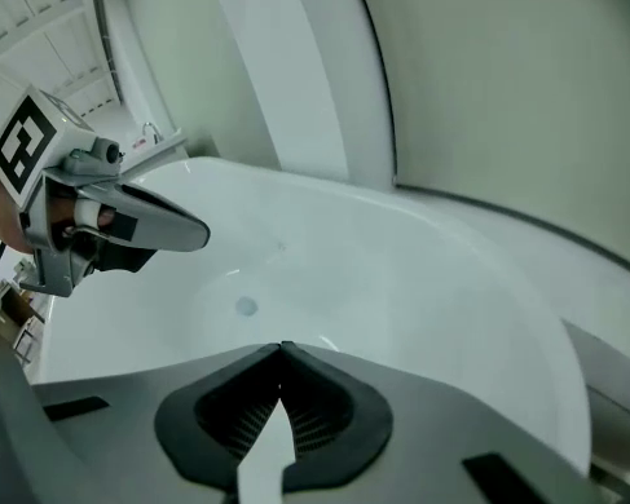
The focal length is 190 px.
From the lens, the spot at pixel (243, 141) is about 28.8 inches away.
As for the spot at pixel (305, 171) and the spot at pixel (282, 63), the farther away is the spot at pixel (305, 171).
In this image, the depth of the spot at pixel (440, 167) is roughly 14.2 inches.
